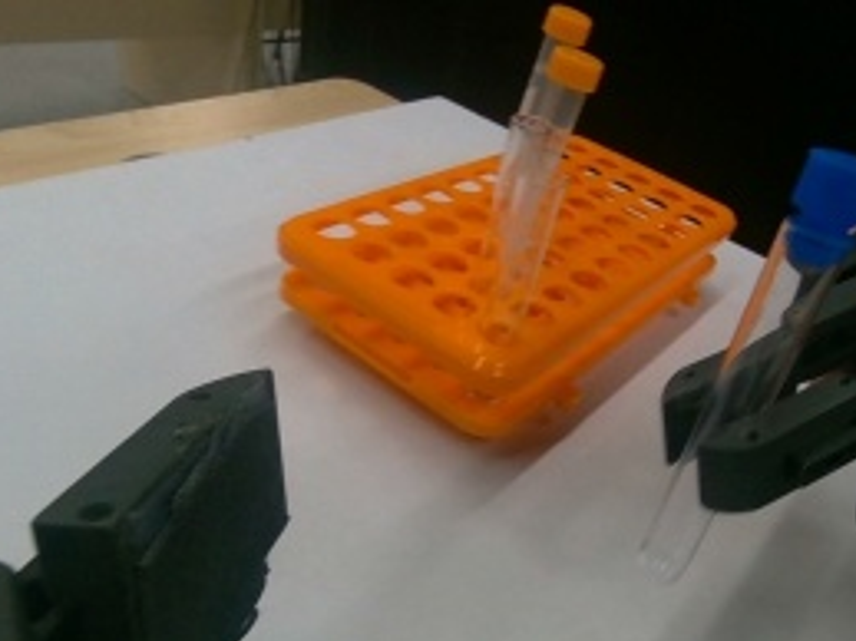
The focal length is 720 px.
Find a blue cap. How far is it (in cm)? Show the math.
Position in the image: (841, 186)
Edges: (810, 267), (854, 157)
Size in the image = √((854 - 810)² + (267 - 157)²) = 118 px
Real size ≈ 2.2 cm
Depth = focal length · real size / size in the image = 720 · 2.2 / 118 = 13.4 cm
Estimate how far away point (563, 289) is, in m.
0.31
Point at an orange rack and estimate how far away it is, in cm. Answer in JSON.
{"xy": [388, 256], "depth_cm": 29.9}
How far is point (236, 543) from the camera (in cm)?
8.6
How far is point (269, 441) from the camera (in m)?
0.10
